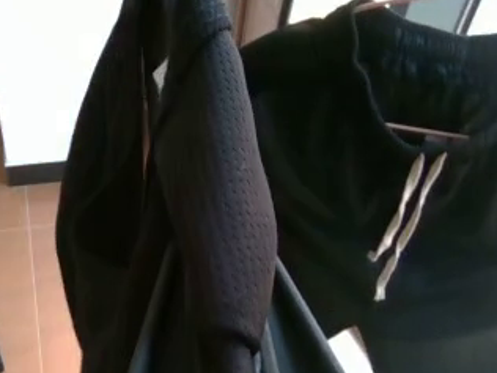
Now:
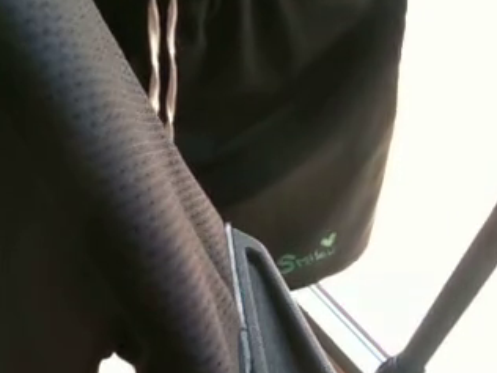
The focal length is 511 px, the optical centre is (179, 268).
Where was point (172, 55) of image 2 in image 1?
[420, 203]
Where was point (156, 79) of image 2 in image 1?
[398, 220]
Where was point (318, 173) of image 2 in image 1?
out of view
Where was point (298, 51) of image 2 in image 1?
out of view
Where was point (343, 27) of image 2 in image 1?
out of view
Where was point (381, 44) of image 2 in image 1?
out of view
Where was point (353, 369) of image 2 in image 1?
out of view
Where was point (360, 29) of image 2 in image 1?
out of view
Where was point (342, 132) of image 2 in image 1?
out of view
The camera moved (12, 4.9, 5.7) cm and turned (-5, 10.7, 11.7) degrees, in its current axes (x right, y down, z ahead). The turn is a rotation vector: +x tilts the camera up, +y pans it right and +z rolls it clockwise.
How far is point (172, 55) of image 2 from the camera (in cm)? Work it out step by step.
In image 1: (420, 203)
Lens distortion: small
Without the rotation = (420, 203) rotated by (5, -10.7, -11.7) degrees = (294, 127)
Shift in x = 294 − 172 = 122 px
Pixels from centre = 294 − 179 = 115 px
Depth = (focal length × move right − pixels from centre × move ahead) ÷ shift = (511 × 12 − 115 × 5.7) ÷ 122 = (6132 − 655.5) ÷ 122 = 5476.5 ÷ 122 = 44.9 cm
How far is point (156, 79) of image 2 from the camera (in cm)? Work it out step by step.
In image 1: (398, 220)
Lens distortion: small
Without the rotation = (398, 220) rotated by (5, -10.7, -11.7) degrees = (277, 146)
Shift in x = 277 − 156 = 121 px
Pixels from centre = 277 − 179 = 98 px
Depth = (focal length × move right − pixels from centre × move ahead) ÷ shift = (511 × 12 − 98 × 5.7) ÷ 121 = (6132 − 558.6) ÷ 121 = 5573.4 ÷ 121 = 46.1 cm
